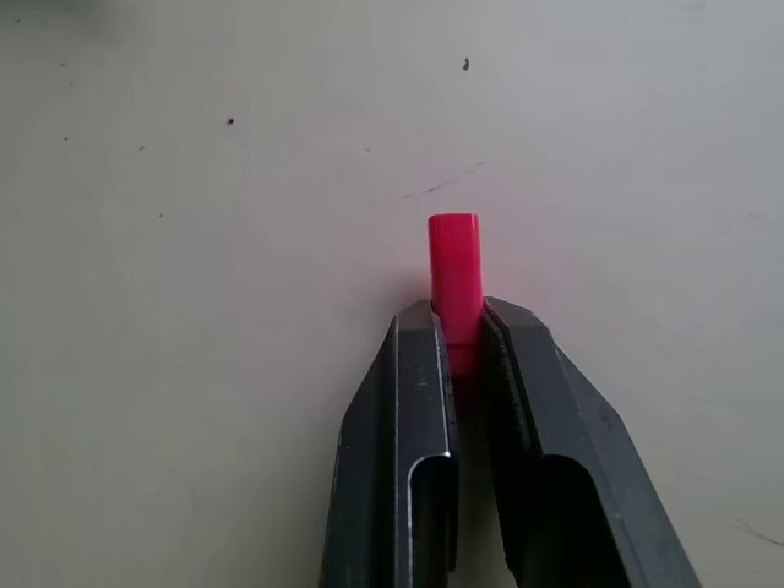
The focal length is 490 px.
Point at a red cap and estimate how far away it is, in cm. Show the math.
Position in the image: (456, 262)
Endpoints: (453, 213), (462, 375)
Size in pixels = √((462 - 453)² + (375 - 213)²) = 162 px
Real size ≈ 3.1 cm
Depth = focal length × real size / size in pixels = 490 × 3.1 / 162 = 9.4 cm
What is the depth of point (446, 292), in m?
0.092
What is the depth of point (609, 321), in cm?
10.8
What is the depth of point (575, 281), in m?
0.111
